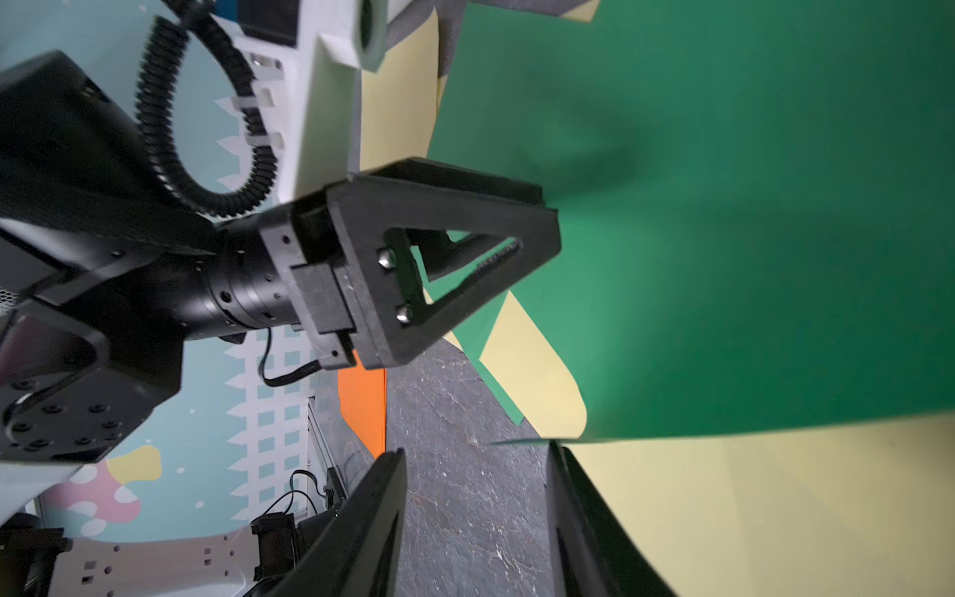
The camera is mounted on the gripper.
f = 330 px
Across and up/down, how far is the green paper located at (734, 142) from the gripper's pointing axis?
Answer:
The alignment correction needed for the green paper located at (734, 142) in gripper coordinates is 9.1 centimetres right and 7.9 centimetres up.
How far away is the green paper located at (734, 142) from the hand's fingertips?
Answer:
Right now, the green paper located at (734, 142) is 13.6 centimetres from the gripper tips.
